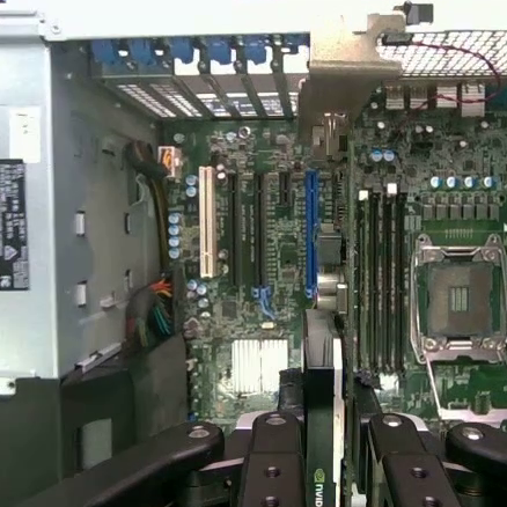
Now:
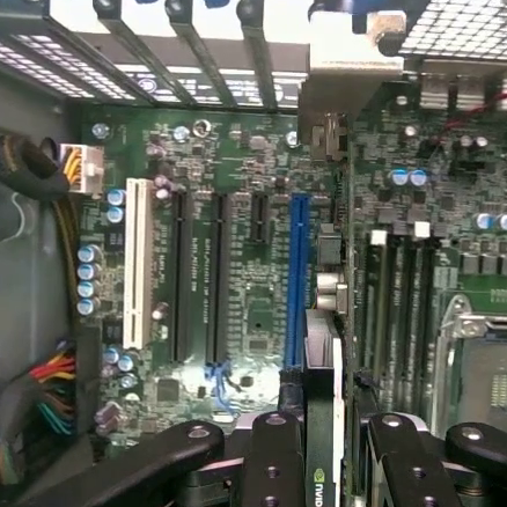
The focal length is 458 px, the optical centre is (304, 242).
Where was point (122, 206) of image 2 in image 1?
[195, 186]
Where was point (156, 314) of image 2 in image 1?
[221, 255]
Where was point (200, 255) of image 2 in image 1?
[247, 216]
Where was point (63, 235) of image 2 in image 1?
[158, 206]
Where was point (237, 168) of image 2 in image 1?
[269, 157]
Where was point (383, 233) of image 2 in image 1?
[366, 192]
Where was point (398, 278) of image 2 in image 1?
[380, 224]
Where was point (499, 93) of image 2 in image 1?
[435, 96]
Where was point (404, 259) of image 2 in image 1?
[383, 211]
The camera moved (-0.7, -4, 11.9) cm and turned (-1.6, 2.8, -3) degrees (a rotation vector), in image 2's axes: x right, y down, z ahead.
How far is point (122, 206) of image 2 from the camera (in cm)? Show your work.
Same point in image 1: (195, 186)
Lens distortion: small
Without the rotation = (195, 186) rotated by (1.6, -2.8, 3) degrees = (174, 166)
Disparity in x = 174 - 122 = 52 px
Pixels from centre = 174 - 304 = -130 px
Depth = (focal length · move right - pixels from centre · move ahead) / disparity = (458 · (-0.7) - (-130) · 11.9) / 52 = (-320.6 - (-1547)) / 52 = 1226.4 / 52 = 23.6 cm
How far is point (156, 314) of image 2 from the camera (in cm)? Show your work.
Same point in image 1: (221, 255)
Lens distortion: small
Without the rotation = (221, 255) rotated by (1.6, -2.8, 3) degrees = (197, 237)
Disparity in y = 237 - 314 = -77 px
Pixels from centre = 237 - 242 = -5 px
Depth = (focal length · move down - pixels from centre · move ahead) / disparity = (458 · (-4) - (-5) · 11.9) / (-77) = (-1832 - (-59.5)) / (-77) = -1772.5 / (-77) = 23.0 cm
